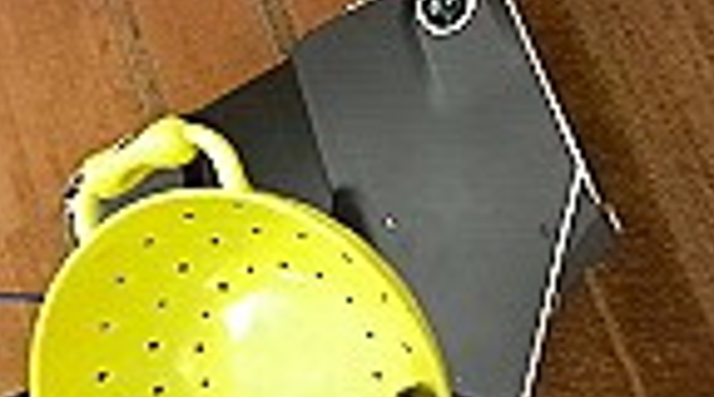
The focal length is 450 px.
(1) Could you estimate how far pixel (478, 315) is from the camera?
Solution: 39.1 centimetres
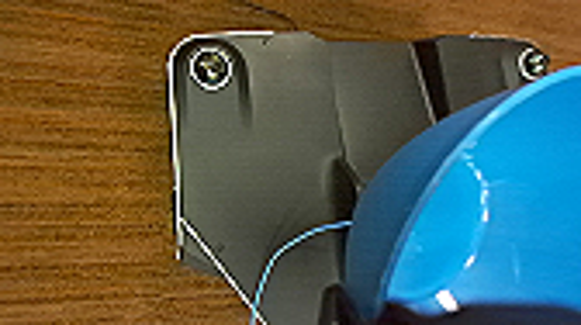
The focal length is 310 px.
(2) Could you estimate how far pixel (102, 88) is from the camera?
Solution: 47.8 centimetres
